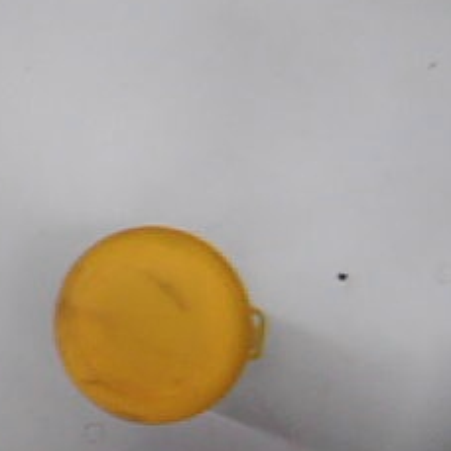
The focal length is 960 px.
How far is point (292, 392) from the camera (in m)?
0.257
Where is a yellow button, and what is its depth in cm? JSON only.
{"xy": [158, 327], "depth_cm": 18.4}
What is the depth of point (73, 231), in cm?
25.8
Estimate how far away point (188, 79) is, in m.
0.263
